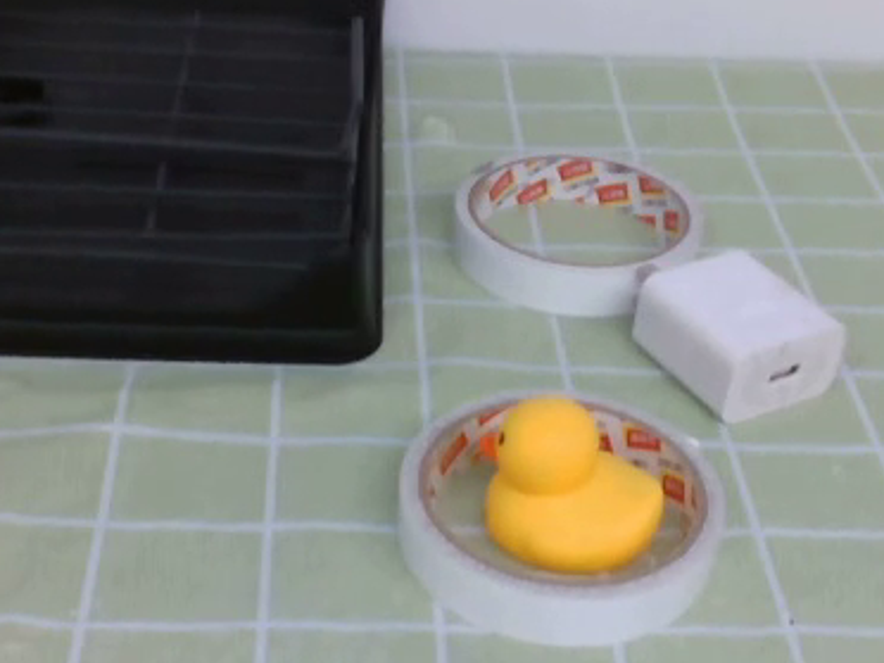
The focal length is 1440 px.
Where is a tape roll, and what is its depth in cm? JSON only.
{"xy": [521, 276], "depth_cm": 51.8}
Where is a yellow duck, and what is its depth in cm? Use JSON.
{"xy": [573, 509], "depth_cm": 40.8}
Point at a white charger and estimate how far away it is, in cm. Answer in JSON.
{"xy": [725, 326], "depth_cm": 46.7}
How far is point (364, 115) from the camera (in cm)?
47.2
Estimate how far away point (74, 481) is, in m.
0.436
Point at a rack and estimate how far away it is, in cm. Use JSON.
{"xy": [103, 148], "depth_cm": 51.7}
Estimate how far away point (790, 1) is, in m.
0.677
